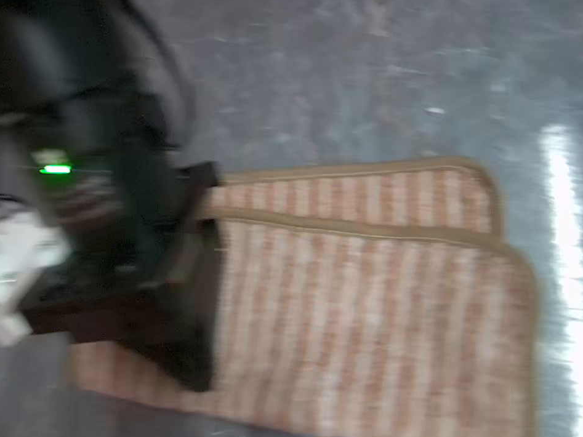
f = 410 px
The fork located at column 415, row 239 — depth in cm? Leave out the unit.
Not in frame.

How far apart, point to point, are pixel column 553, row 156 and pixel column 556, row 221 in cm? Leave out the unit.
3.1

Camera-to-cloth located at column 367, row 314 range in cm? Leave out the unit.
22.0

